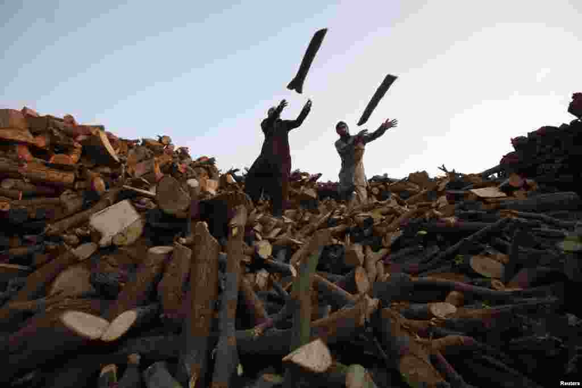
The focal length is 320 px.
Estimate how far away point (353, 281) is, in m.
3.047
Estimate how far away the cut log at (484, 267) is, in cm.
329.7
